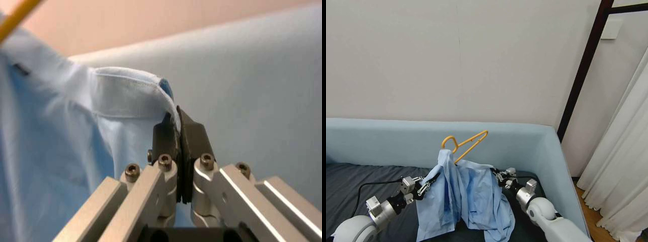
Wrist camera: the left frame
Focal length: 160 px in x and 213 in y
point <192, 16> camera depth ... 52.8 centimetres
